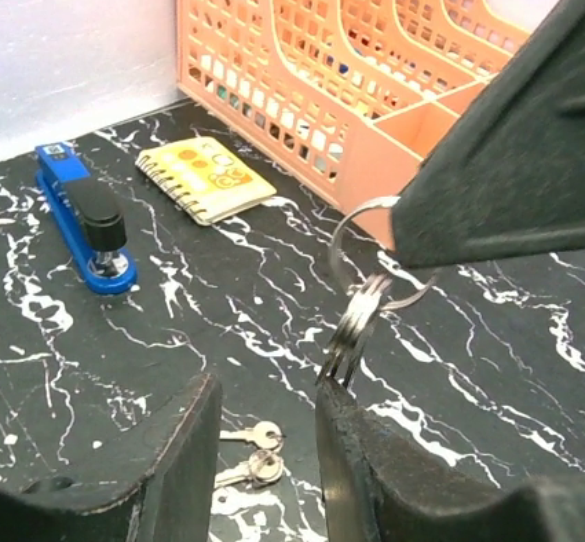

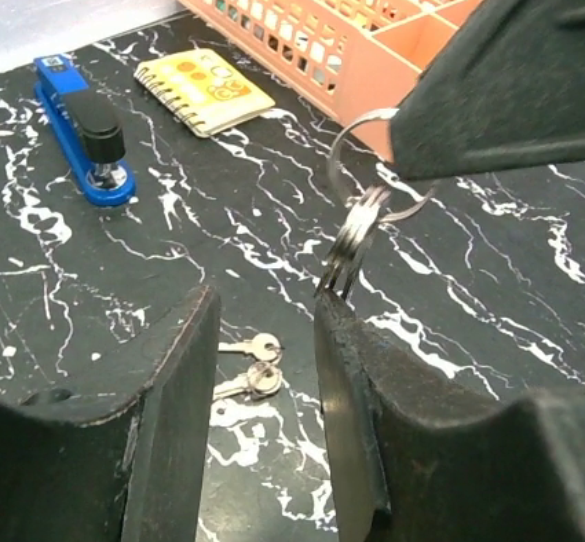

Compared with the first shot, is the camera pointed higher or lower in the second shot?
lower

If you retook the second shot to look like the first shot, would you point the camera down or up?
up

